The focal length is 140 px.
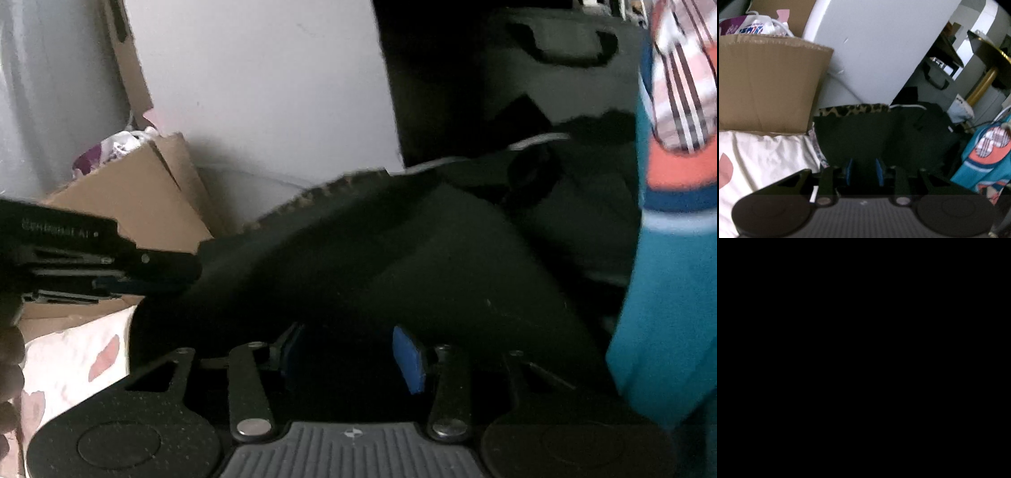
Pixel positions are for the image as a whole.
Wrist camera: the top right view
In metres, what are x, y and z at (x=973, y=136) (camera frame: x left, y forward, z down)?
(-0.273, 0.256, 0.017)

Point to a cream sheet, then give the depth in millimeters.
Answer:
(764,155), 193 millimeters

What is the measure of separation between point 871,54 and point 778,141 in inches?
9.50

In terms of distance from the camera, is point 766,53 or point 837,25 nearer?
point 766,53

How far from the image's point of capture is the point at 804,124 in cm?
26.1

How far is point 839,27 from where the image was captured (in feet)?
0.534

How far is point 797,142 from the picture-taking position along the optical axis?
243 millimetres

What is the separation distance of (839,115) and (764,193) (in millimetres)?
218

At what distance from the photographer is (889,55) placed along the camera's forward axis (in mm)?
235

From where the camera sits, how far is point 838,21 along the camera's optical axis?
154mm

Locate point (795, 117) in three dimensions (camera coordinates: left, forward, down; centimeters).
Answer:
(13.5, 23.6, -2.4)

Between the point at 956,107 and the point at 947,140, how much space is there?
388 mm

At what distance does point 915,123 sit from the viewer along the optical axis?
1.269 ft

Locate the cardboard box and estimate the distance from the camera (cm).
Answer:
[766,82], 15.3 cm

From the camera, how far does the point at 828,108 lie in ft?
0.869

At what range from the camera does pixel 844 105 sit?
0.277 metres

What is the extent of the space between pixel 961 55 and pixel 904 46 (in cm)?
194.7

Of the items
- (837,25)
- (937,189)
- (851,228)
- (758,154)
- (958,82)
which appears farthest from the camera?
(958,82)

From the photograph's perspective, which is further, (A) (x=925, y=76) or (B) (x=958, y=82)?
(B) (x=958, y=82)

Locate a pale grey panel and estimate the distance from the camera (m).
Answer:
[875,47], 0.214 m
